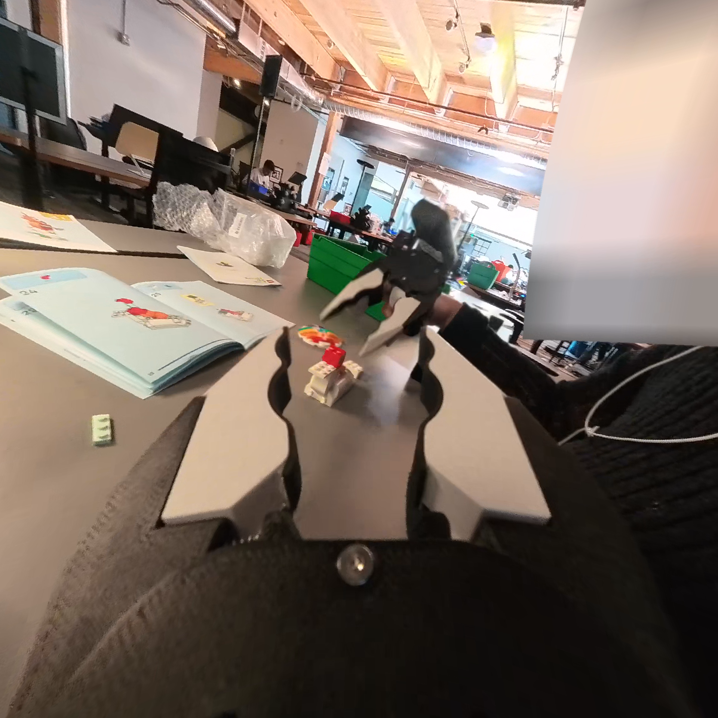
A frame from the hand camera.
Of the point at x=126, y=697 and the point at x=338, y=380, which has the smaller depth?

The point at x=126, y=697.

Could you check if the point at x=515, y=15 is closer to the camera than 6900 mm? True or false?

True.

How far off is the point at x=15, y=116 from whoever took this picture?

4126 mm.

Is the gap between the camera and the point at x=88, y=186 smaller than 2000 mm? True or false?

False.

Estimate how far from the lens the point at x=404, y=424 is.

321 mm.

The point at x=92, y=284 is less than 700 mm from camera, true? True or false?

True.

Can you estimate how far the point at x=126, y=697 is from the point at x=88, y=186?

4402 mm.

